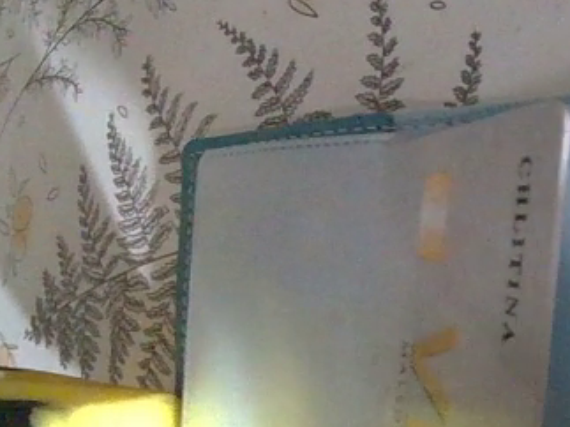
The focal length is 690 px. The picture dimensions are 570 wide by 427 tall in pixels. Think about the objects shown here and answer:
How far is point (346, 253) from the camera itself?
0.11 meters

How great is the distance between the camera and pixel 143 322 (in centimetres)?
17.0

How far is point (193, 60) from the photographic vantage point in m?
0.17

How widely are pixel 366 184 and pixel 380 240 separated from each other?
11 millimetres

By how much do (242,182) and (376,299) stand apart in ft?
0.16

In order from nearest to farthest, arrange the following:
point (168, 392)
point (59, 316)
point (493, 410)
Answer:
point (493, 410), point (168, 392), point (59, 316)

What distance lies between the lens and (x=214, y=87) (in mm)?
159

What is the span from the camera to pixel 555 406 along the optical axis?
0.09 meters

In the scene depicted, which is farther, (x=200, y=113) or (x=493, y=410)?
(x=200, y=113)

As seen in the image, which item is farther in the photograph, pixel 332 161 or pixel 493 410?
pixel 332 161

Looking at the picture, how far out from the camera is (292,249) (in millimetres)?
127

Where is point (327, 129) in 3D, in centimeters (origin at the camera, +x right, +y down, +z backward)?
(0.8, -1.6, -13.1)

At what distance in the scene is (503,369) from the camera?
0.07 metres

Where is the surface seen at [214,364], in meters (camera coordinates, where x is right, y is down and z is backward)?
(-0.014, 0.030, -0.140)

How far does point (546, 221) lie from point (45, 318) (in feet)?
0.55

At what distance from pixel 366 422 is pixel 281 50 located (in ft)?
0.26

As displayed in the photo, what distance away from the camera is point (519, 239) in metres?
0.07

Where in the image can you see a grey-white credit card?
(477, 325)
